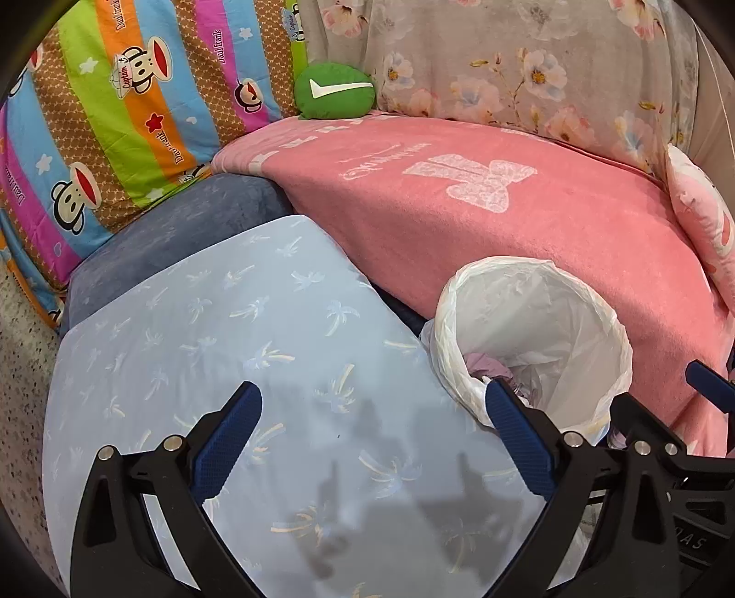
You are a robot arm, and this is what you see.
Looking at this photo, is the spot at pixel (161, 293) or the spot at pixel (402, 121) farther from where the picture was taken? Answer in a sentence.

The farther one is the spot at pixel (402, 121).

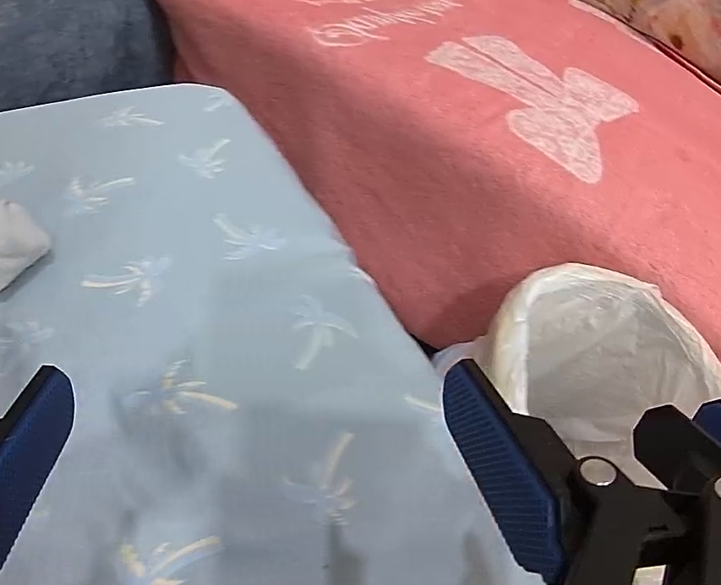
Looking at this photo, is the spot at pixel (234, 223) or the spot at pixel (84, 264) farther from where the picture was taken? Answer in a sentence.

The farther one is the spot at pixel (234, 223).

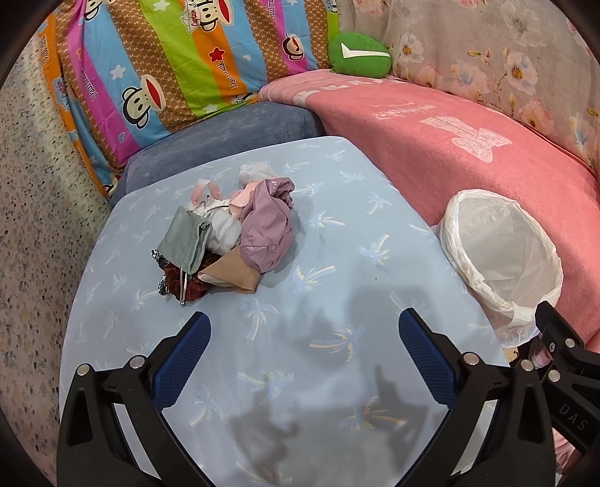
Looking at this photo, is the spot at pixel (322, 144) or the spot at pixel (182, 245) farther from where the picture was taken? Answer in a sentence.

The farther one is the spot at pixel (322, 144).

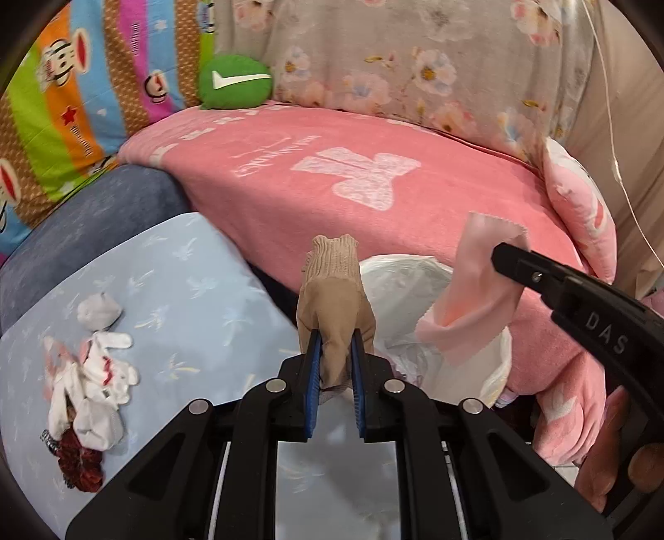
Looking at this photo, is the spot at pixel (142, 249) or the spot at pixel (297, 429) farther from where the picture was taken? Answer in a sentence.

The farther one is the spot at pixel (142, 249).

